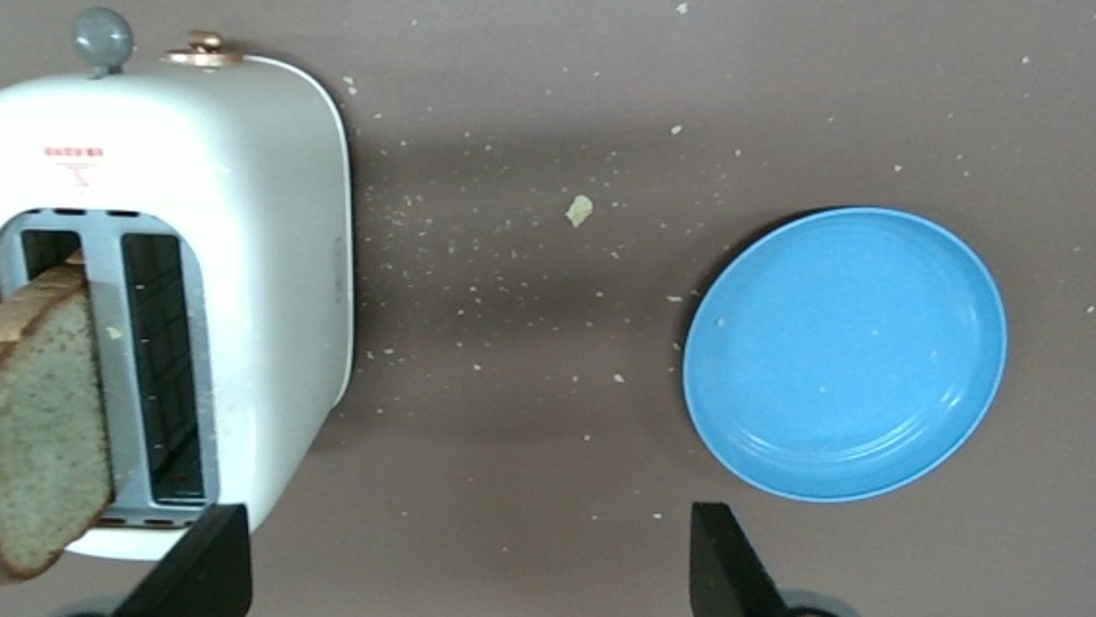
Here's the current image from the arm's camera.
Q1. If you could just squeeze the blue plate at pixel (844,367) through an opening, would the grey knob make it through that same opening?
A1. yes

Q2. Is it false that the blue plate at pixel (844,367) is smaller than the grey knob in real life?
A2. yes

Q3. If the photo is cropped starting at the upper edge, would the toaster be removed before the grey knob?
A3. no

